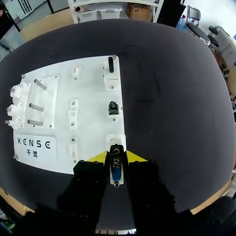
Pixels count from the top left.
Prompt: I want the one farther from the camera, the socket @ (115, 141) or the multi-pin plug @ (116, 176).
A. the socket
B. the multi-pin plug
Response: A. the socket

Prompt: From this vantage point, how far off is the spot at pixel (127, 156)?
A. 287 mm
B. 95 mm
C. 165 mm
D. 55 mm
Response: B. 95 mm

Prompt: Give an estimate of the distance between the multi-pin plug @ (116, 176) and the socket @ (115, 141).
A. 41 mm
B. 61 mm
Response: B. 61 mm

Prompt: How far away does the spot at pixel (120, 172) sit from the point where this was shot?
A. 142 mm
B. 94 mm
Response: B. 94 mm

